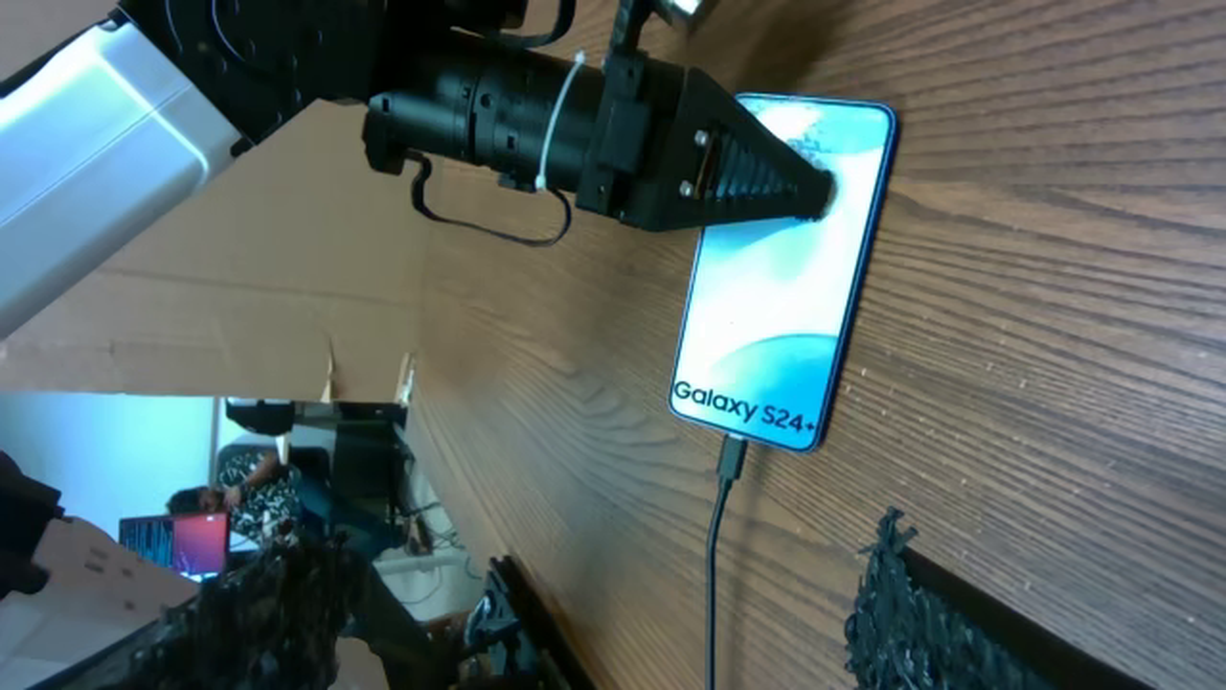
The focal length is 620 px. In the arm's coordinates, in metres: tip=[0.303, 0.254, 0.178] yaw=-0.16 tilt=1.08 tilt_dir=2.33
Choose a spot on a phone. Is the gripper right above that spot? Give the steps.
Phone: at (776, 278)
Going straight down, the gripper lands at: (1093, 497)
Error right in the picture ≈ -0.118 m
Error up in the picture ≈ 0.094 m
Picture right, in the arm's axes = (cos(yaw), sin(yaw)) = (cos(-0.16), sin(-0.16)) = (0.987, -0.159)
Picture up, in the arm's axes = (-sin(yaw), cos(yaw)) = (0.159, 0.987)
Move = error right × picture right + error up × picture up = -0.118 × (0.987, -0.159) + 0.094 × (0.159, 0.987) = (-0.102, 0.112) m
Goal = tip + move = (0.303, 0.254) + (-0.102, 0.112) = (0.201, 0.366) m
Length of the move = √((-0.102)² + 0.112²) = 0.151 m
Lined up (within 0.02 m)? 0.151 ≥ 0.02, so no
